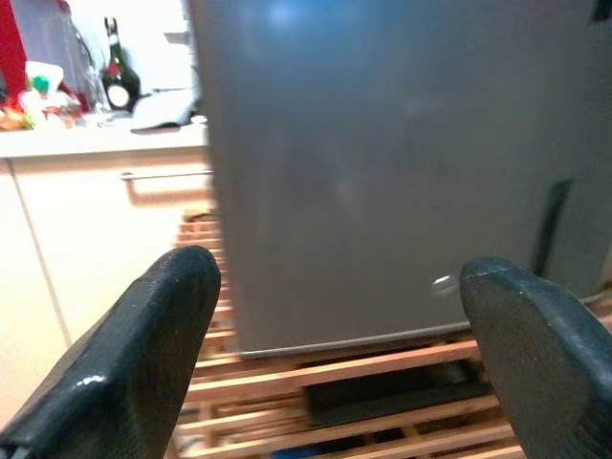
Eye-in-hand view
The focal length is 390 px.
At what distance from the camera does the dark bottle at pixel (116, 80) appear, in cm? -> Around 94.1 centimeters
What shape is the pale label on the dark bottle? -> Round.
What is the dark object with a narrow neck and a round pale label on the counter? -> It is a dark glass bottle.
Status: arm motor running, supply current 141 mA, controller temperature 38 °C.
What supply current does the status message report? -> The supply current is 141 mA.
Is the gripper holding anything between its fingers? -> No, nothing.
